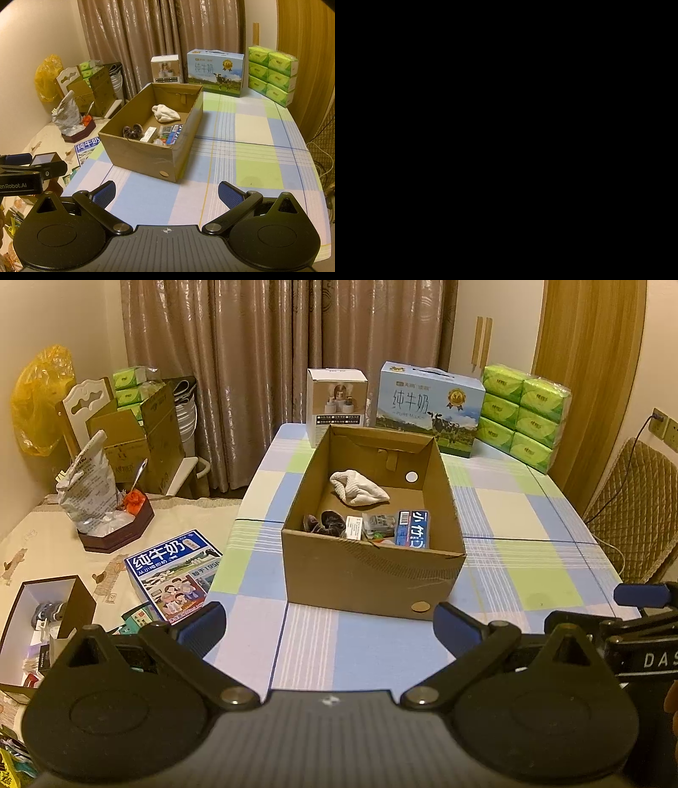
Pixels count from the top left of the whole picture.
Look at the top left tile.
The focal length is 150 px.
### How much distance separates the camera from the open cardboard box at (146, 159) in cm? Answer in JSON.
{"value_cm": 37.5}

### Which one is less deep in the scene, the dark scrunchie at (133, 132) or the white cloth at (165, 113)? Answer in JSON.
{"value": "dark scrunchie"}

### Say whether the spot at (96, 90) sits closer to the lens than the spot at (50, 119) does. Answer in JSON.
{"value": true}

### I'd like the distance from the camera to the spot at (258, 132). Use cm. Answer in JSON.
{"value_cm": 50.8}

### From the camera, how far is the spot at (178, 43) in cm? Answer in JSON.
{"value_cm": 135.7}

